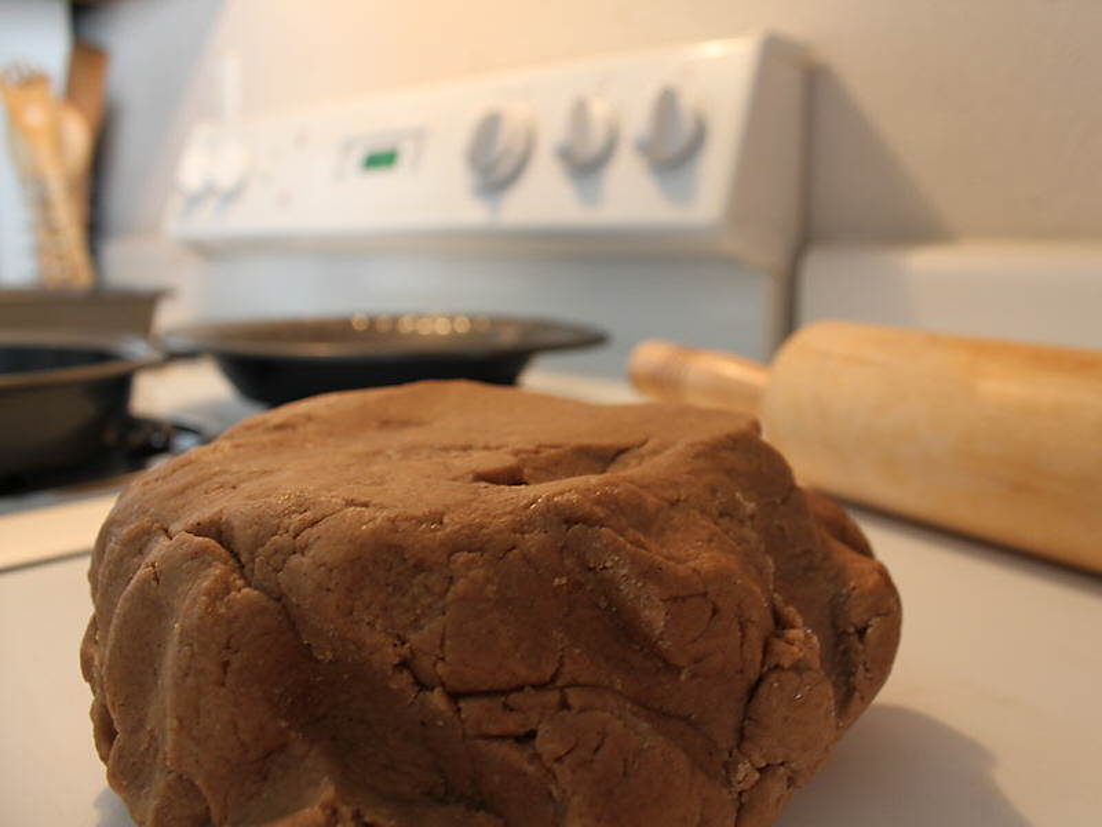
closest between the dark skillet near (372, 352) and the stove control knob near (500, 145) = The dark skillet
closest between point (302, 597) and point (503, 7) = Point (302, 597)
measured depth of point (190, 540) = 0.52 m
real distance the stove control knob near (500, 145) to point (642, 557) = 0.58 m
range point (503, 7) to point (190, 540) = 0.75 m
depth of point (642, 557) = 0.51 m
